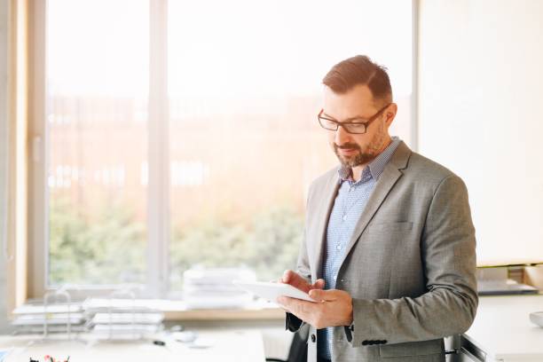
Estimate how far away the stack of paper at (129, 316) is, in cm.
316.0
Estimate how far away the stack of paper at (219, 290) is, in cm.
342.8
